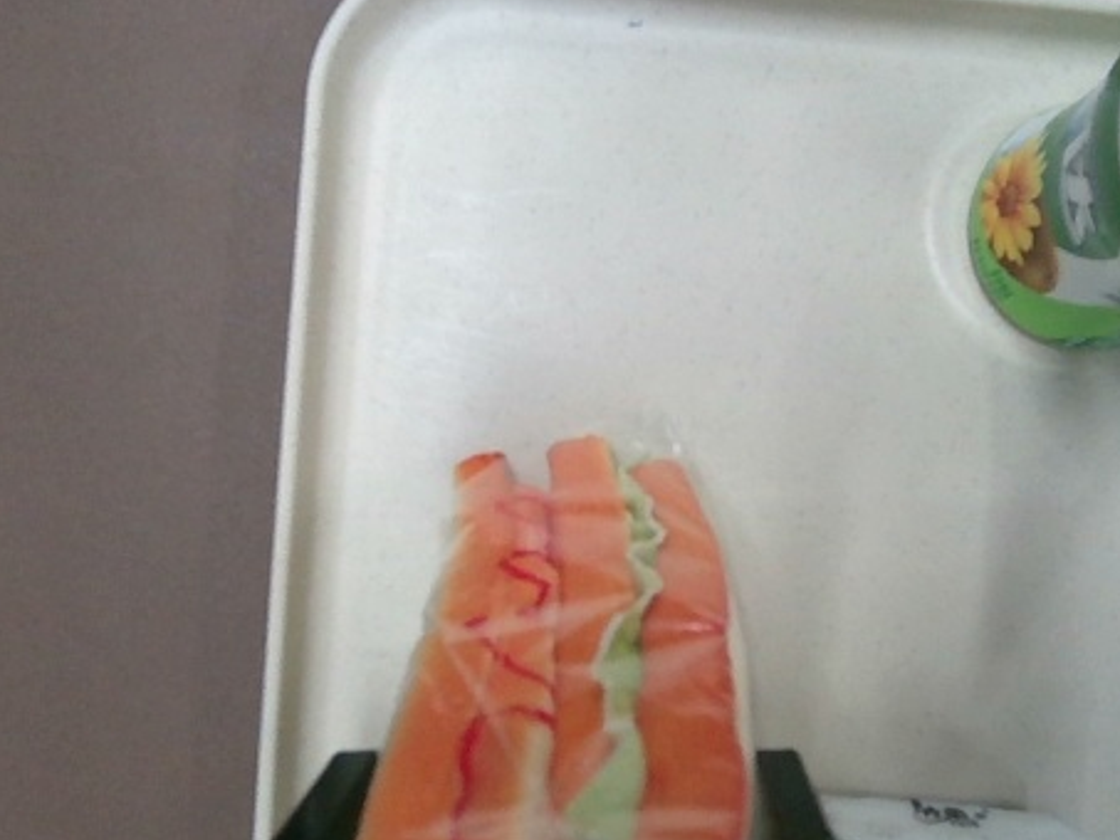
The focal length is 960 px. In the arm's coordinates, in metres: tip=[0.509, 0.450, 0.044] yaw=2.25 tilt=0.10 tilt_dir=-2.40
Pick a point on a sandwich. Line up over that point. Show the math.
Sandwich: pixel (572, 678)
Spot straight below the gripper: (574, 782)
Error right in the image ~ 0.002 m
Error up in the image ~ 0.024 m
Image right, in the arm's axes = (cos(yaw), sin(yaw)) = (cos(2.25), sin(2.25)) = (-0.628, 0.778)
Image up, in the arm's axes = (-sin(yaw), cos(yaw)) = (-0.778, -0.628)
Move = error right * image right + error up * image up = 0.002 * (-0.628, 0.778) + 0.024 * (-0.778, -0.628) = (-0.020, -0.014) m
Goal = tip + move = (0.509, 0.450) + (-0.020, -0.014) = (0.489, 0.436) m
Distance to move = sqrt((-0.020)**2 + (-0.014)**2) = 0.024 m
Lined up to begin with (within 0.02 m)? 0.024 >= 0.02, so no
